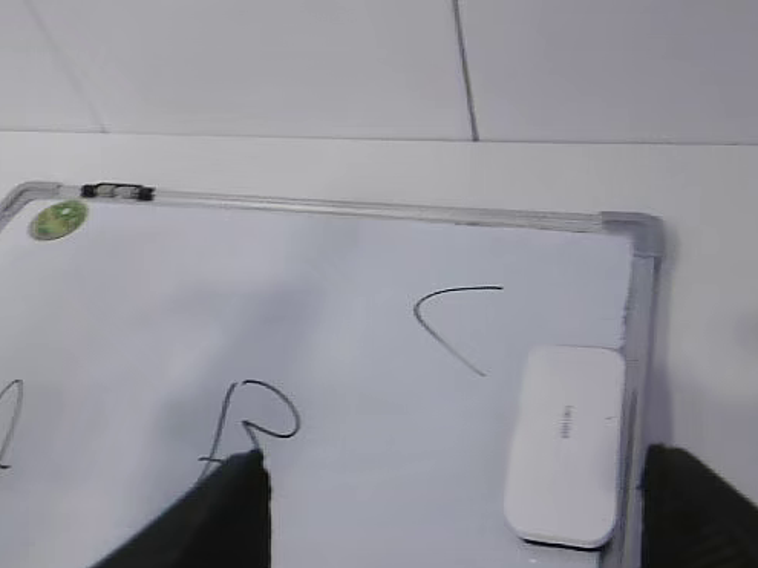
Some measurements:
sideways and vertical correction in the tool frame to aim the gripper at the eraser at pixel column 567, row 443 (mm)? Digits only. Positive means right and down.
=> (71, 159)
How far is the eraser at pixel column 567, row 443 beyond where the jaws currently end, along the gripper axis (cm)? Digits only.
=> 27
